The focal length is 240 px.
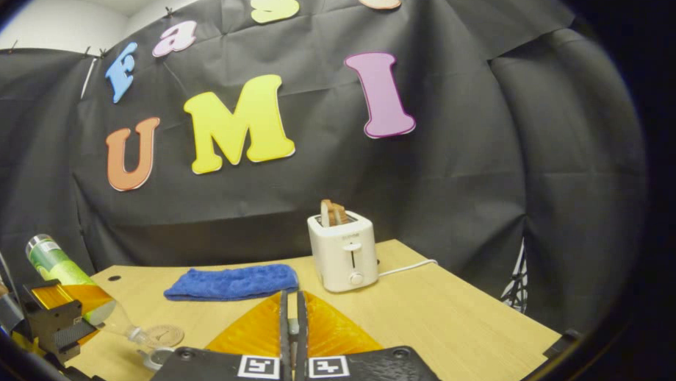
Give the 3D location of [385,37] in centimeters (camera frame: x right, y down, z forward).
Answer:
(21.0, -63.3, 71.8)

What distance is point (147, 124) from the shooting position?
0.741 metres

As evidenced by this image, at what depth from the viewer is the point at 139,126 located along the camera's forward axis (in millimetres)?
740

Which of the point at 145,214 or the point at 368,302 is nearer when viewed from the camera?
the point at 368,302

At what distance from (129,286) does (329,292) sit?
69.6 cm

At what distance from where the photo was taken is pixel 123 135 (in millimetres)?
735

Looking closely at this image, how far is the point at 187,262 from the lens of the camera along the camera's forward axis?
77.5 cm

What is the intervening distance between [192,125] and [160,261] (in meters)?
0.659

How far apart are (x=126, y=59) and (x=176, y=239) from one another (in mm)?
1156

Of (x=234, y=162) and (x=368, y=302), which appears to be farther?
(x=234, y=162)

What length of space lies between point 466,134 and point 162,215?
1169 mm

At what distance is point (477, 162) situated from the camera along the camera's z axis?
29.50 inches

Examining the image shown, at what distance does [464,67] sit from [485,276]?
89.1 cm

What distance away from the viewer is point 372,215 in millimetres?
794

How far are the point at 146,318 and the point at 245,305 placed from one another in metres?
0.268

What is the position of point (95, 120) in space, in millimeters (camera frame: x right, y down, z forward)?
(-1219, -469, 718)

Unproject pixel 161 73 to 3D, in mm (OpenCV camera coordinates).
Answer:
(-731, -620, 735)

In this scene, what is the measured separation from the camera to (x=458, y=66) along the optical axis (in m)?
0.708

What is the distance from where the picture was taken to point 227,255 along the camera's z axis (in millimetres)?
783

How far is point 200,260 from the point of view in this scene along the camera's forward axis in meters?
0.777
